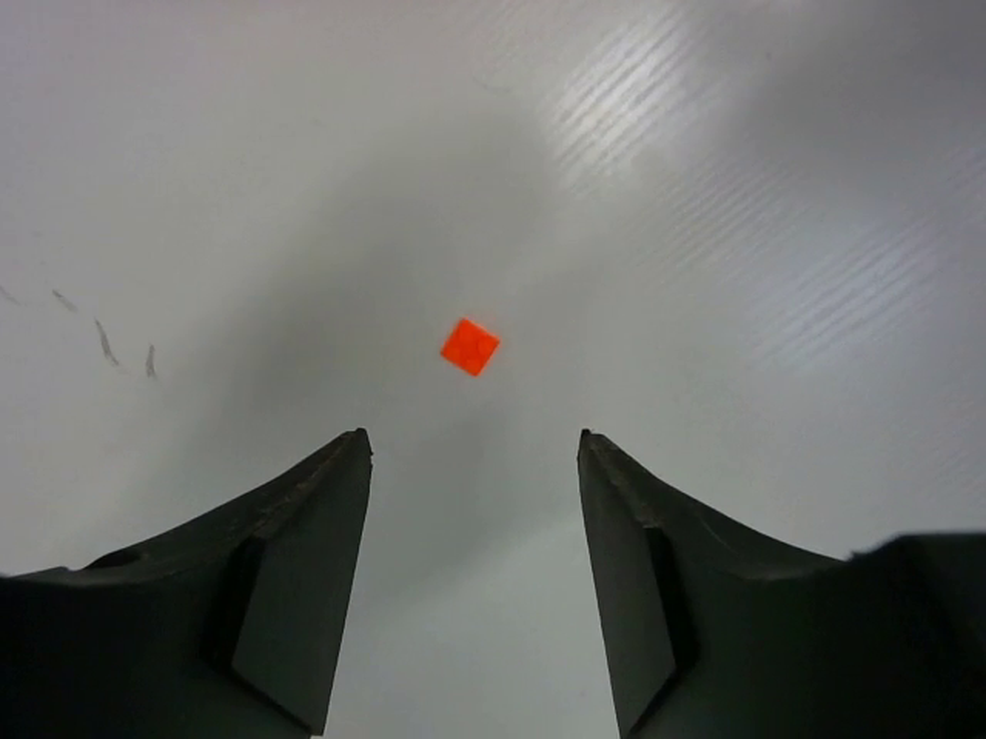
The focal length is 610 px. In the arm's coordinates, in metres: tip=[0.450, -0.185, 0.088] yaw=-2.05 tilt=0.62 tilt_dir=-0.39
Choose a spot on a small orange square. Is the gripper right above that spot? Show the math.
Small orange square: at (470, 345)
Going straight down, the gripper lands at: (491, 370)
Offset right in the image ≈ -0.007 m
Offset up in the image ≈ 0.010 m
Image right, in the arm's axes = (cos(yaw), sin(yaw)) = (cos(-2.05), sin(-2.05)) = (-0.461, -0.887)
Image up, in the arm's axes = (-sin(yaw), cos(yaw)) = (0.887, -0.461)
Move = offset right × image right + offset up × image up = -0.007 × (-0.461, -0.887) + 0.010 × (0.887, -0.461) = (0.012, 0.002) m
Goal = tip + move = (0.450, -0.185) + (0.012, 0.002) = (0.462, -0.183) m
Length of the move = √(0.012² + 0.002²) = 0.012 m
Lined up (within 0.02 m)? 0.012 < 0.02, so yes
